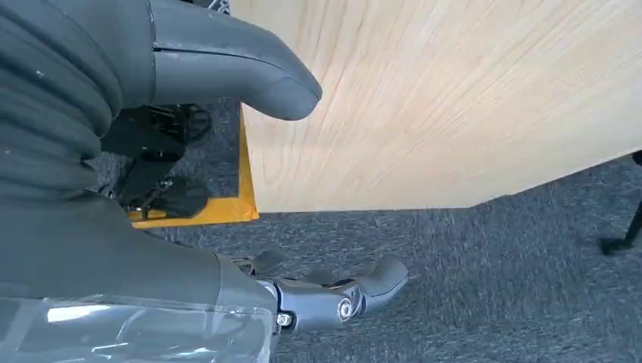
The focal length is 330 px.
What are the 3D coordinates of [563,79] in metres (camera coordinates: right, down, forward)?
(0.223, -0.096, 0.299)

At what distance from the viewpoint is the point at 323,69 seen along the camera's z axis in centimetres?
27.3

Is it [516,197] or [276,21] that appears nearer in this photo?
[276,21]

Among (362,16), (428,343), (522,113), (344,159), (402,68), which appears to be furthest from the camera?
(428,343)

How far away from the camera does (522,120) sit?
377mm

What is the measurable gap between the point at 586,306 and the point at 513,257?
23.1 cm

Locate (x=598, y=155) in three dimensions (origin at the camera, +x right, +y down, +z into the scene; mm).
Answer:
(435, -45, 509)

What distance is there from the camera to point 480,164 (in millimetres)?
529

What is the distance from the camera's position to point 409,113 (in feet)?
1.15

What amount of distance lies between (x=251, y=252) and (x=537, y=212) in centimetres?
77.4

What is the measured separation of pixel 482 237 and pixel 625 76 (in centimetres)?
62.1

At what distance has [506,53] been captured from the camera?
0.26 metres

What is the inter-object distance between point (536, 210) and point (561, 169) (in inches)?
15.06

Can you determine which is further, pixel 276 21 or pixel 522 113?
pixel 522 113

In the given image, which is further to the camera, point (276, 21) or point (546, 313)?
point (546, 313)

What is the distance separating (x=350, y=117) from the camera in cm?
35.6

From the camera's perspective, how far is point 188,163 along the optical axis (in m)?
0.82

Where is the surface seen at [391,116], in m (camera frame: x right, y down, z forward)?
(0.076, -0.073, 0.357)

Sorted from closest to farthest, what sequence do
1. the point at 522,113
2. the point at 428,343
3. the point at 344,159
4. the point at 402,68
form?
the point at 402,68 < the point at 522,113 < the point at 344,159 < the point at 428,343

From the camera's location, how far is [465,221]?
2.815ft

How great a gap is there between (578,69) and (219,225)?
2.389ft

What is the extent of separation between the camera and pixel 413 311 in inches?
31.12
